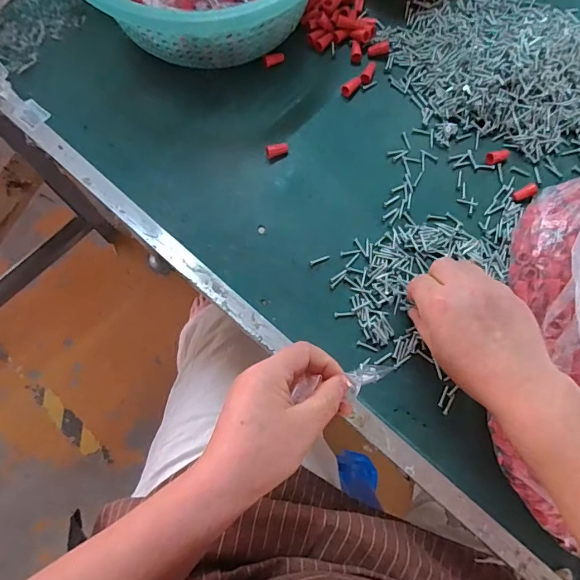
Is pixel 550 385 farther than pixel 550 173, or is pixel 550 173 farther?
pixel 550 173

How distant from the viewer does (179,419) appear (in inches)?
19.05

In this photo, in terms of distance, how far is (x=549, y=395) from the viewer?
0.289 m

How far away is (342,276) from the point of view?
42.6cm

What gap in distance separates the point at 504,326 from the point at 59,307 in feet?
3.636

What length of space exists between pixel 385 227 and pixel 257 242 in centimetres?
12.7

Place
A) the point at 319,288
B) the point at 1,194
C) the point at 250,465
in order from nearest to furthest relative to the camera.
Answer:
the point at 250,465
the point at 319,288
the point at 1,194

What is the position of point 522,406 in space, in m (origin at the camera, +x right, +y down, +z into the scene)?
(0.153, 0.077, 0.292)

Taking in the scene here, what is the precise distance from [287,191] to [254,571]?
13.16 inches

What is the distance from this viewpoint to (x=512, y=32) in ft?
1.539

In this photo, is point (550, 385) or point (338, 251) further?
point (338, 251)

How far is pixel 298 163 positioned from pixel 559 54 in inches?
11.55

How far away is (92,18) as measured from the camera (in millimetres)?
488

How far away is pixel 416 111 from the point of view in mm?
469

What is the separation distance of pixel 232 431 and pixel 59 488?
3.278 ft

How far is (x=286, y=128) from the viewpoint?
465 millimetres

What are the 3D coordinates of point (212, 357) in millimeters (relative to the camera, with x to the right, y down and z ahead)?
(-90, 78, 513)

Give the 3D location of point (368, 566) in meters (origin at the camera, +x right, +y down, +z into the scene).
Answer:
(0.066, 0.231, 0.373)

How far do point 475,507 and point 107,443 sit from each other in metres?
0.946

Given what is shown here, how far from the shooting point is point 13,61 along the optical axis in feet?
1.554

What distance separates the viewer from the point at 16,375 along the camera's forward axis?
3.667 ft

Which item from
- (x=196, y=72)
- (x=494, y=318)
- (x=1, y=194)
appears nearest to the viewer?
(x=494, y=318)
